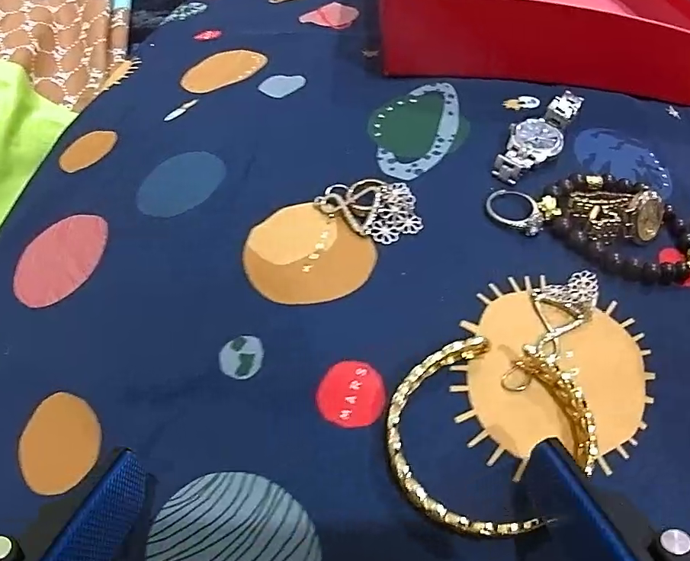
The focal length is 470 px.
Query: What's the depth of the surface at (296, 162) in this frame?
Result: Looking through the camera, the surface at (296, 162) is about 195 millimeters away.
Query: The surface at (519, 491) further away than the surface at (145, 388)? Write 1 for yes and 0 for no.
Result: 0
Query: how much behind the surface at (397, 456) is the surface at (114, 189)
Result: The depth offset of the surface at (114, 189) relative to the surface at (397, 456) is 79 millimeters.
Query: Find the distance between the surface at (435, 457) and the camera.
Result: The surface at (435, 457) has a depth from the camera of 120 millimeters.
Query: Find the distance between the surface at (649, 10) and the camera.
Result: The estimated depth of the surface at (649, 10) from the camera is 291 millimeters.
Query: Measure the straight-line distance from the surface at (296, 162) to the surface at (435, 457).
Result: Straight-line distance, the surface at (296, 162) to the surface at (435, 457): 132 millimeters.
